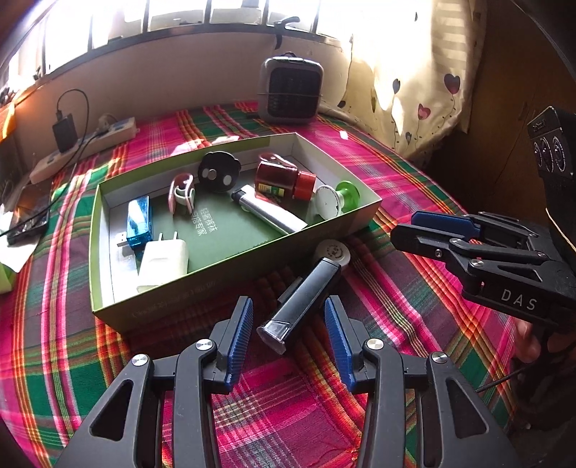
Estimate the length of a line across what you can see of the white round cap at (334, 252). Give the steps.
Real span ≈ 2.7 cm
Edges: (315, 249), (350, 255)
Span in pixels = √((350 − 315)² + (255 − 249)²) = 36 px
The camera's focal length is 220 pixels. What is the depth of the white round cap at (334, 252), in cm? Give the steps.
Depth = focal length × real span ÷ span in pixels = 220 × 2.7 ÷ 36 = 16.5 cm
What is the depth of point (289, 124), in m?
0.372
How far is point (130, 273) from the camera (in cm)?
13.9
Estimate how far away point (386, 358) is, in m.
0.066
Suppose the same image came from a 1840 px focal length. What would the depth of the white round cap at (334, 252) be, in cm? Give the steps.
Depth = focal length × real span ÷ span in pixels = 1840 × 2.7 ÷ 36 = 138.0 cm
